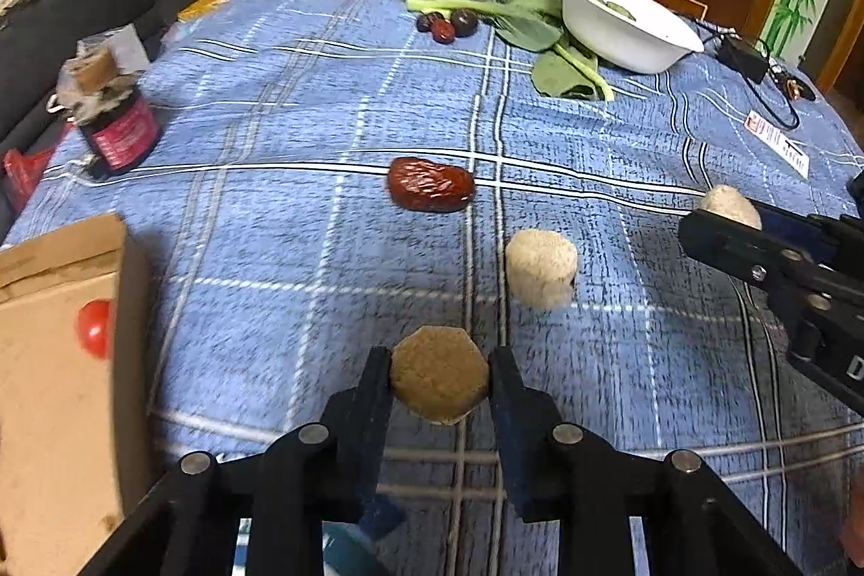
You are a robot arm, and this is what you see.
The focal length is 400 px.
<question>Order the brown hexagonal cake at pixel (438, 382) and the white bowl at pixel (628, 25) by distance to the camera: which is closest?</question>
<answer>brown hexagonal cake</answer>
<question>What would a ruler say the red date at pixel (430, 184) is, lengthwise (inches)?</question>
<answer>1.7</answer>
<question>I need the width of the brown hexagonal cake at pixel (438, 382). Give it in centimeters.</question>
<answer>2.7</answer>
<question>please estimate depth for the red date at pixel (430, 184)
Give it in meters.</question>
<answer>0.188</answer>
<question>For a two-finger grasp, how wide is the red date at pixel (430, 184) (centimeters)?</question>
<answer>2.5</answer>
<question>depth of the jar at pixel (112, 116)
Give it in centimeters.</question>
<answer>18.5</answer>
